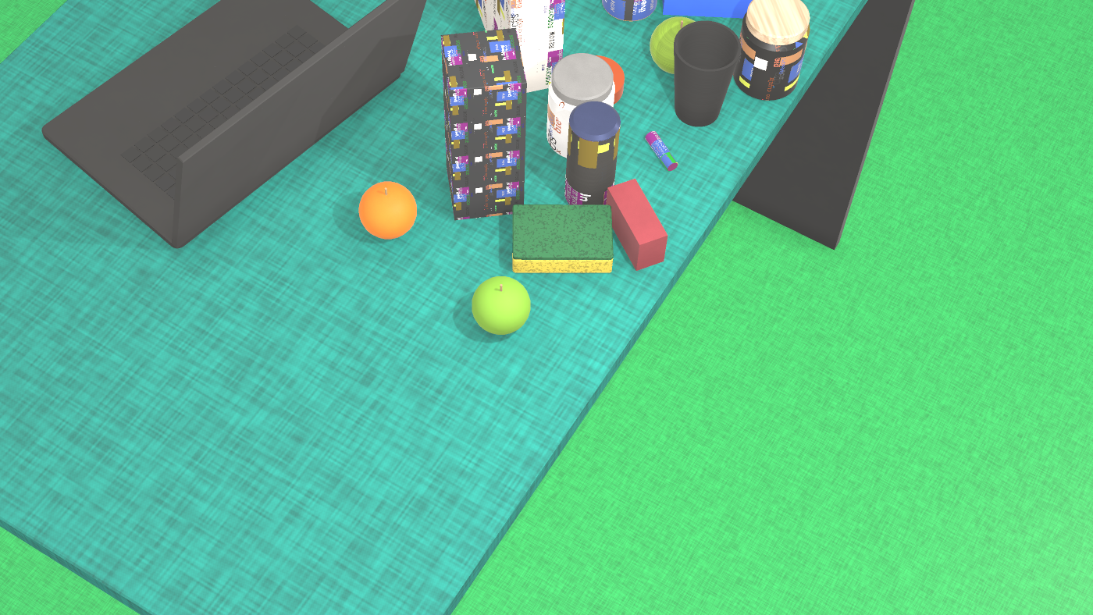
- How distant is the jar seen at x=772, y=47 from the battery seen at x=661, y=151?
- 0.17 metres
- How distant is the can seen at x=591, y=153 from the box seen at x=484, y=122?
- 0.12 metres
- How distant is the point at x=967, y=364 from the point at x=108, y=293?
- 1.47 metres
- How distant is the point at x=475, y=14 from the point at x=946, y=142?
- 1.24 metres
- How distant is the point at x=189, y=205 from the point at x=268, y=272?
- 0.12 metres
